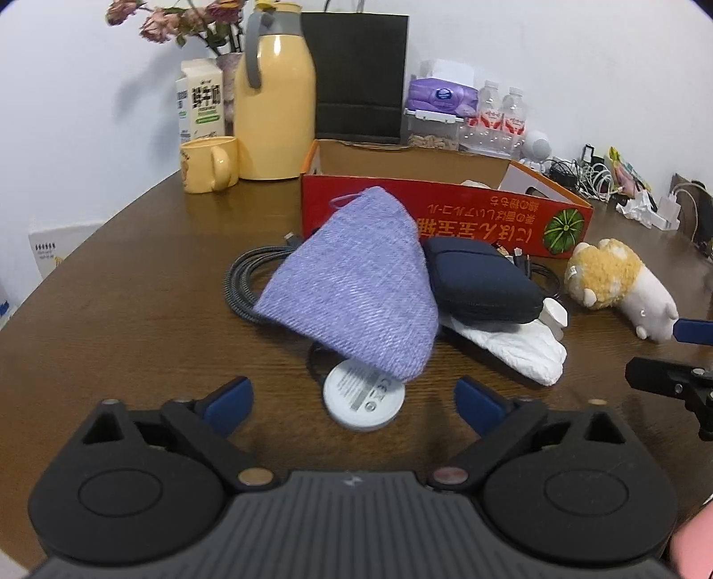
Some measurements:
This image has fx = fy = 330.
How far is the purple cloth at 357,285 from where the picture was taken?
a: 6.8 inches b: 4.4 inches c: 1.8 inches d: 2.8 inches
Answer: a
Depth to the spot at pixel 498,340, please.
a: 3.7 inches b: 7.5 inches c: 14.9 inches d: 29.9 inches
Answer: b
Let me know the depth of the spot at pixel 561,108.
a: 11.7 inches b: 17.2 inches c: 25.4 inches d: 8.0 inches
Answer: c
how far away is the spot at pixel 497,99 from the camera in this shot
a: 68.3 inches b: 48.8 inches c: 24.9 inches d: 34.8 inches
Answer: c
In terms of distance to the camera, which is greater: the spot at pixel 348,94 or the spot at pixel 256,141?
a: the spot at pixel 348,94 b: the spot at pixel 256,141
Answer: a
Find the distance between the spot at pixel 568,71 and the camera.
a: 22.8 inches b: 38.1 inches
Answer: a
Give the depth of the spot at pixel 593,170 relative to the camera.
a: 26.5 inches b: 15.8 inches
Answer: a
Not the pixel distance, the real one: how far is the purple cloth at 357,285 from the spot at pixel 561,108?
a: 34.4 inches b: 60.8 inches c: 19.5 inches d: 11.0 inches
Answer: a
